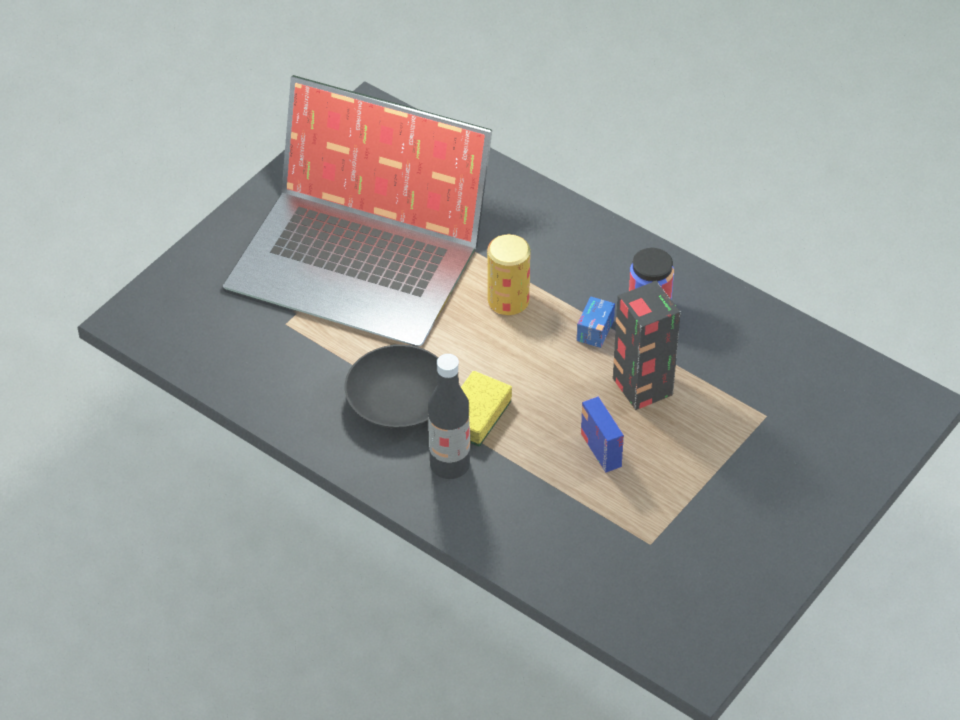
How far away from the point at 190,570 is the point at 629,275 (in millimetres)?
1053

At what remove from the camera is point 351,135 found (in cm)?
377.2

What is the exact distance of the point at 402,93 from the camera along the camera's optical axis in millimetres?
5102

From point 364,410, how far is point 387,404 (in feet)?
0.131

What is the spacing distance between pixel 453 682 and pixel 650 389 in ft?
2.681

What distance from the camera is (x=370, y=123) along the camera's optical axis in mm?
3748

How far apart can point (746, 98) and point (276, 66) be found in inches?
40.42

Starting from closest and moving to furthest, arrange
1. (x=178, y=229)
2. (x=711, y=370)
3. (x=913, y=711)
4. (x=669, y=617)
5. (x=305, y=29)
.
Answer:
(x=669, y=617) < (x=711, y=370) < (x=913, y=711) < (x=178, y=229) < (x=305, y=29)

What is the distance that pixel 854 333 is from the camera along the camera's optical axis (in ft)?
15.231

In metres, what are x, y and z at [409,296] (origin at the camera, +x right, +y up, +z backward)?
(-0.111, 0.100, -3.719)

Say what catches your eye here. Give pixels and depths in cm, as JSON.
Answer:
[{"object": "bottle", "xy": [449, 422], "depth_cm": 339.4}]

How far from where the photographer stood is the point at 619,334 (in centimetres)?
352.7

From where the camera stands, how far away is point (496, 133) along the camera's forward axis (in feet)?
16.466

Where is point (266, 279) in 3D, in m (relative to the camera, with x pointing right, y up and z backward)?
(-0.339, 0.128, -3.744)

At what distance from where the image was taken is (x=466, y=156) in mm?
3713

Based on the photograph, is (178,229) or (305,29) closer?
(178,229)

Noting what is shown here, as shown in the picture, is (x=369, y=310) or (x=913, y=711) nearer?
(x=369, y=310)

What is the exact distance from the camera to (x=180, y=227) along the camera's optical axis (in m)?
4.839
